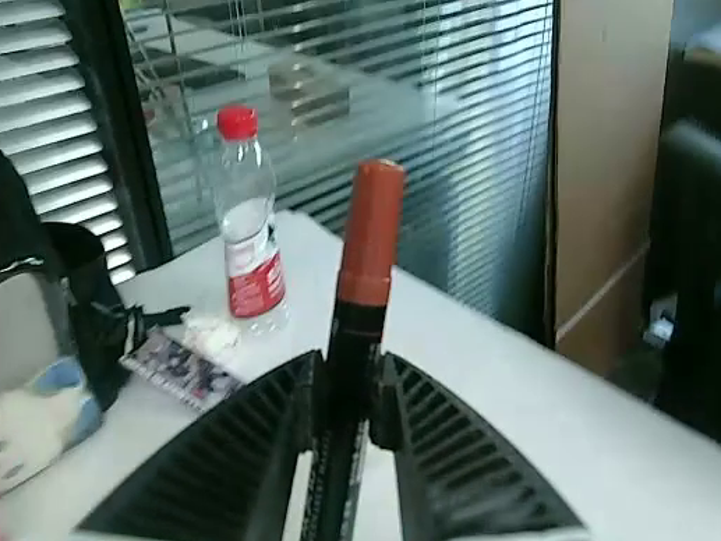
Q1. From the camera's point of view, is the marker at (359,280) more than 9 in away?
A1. No

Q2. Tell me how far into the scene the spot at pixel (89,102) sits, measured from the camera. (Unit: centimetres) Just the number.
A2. 63.8

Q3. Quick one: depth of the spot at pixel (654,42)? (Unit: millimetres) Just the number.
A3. 1197

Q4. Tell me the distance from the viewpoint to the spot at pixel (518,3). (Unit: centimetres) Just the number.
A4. 105.8

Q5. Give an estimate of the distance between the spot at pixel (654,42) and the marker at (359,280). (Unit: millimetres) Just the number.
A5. 1282

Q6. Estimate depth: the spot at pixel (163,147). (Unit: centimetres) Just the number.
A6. 72.9

